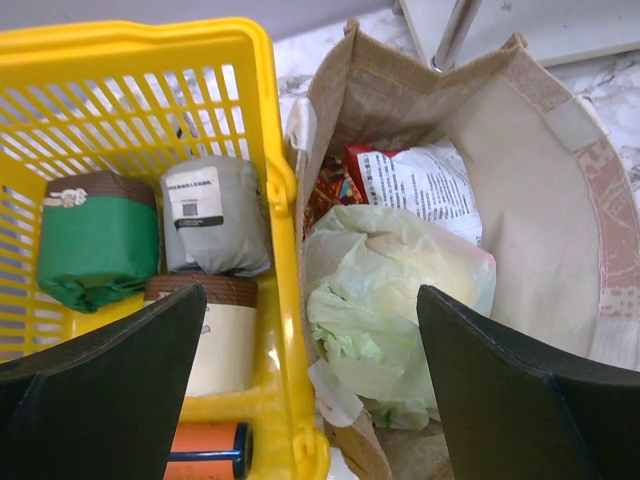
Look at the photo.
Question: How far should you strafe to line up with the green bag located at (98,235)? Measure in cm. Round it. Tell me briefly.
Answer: Probably 22 cm to the left.

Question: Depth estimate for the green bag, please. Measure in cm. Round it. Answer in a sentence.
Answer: I'd estimate 39 cm.

